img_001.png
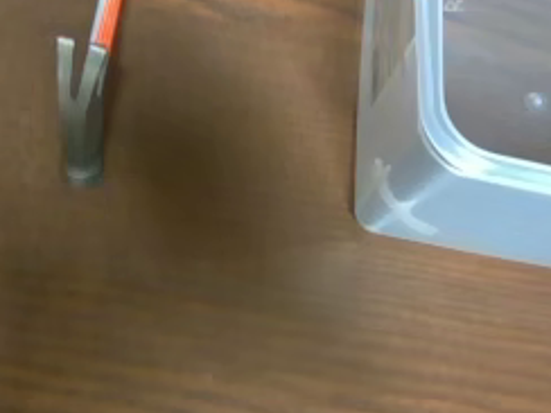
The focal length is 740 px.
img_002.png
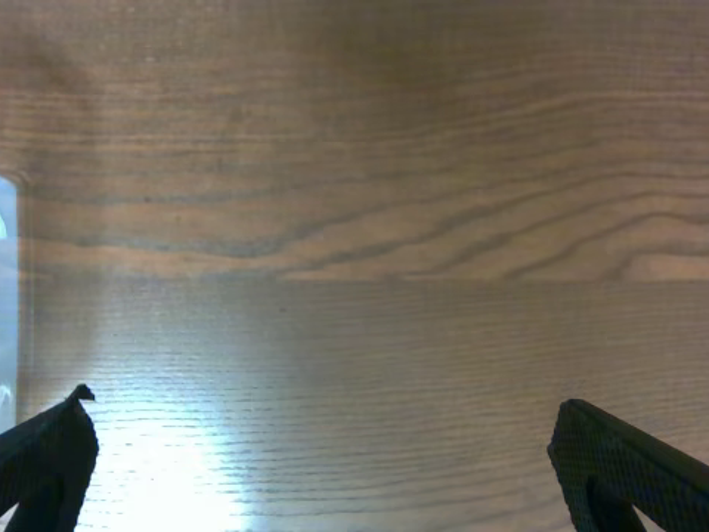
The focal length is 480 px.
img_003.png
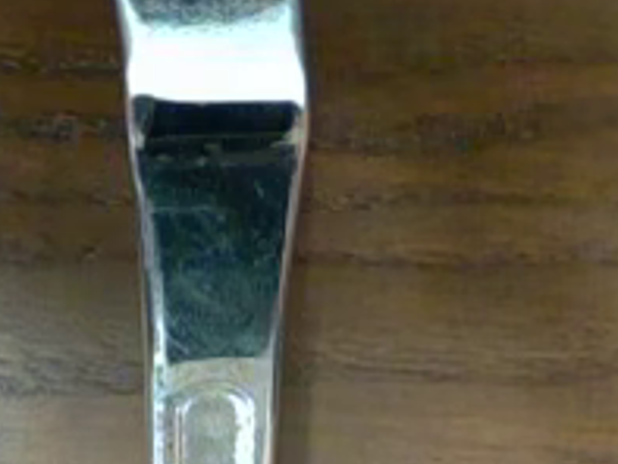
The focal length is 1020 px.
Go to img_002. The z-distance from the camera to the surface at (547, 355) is 0.32 meters.
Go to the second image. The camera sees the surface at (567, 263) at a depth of 0.32 meters.
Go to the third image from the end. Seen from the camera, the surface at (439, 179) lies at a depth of 0.23 meters.
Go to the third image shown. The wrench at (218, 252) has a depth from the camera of 0.08 meters.
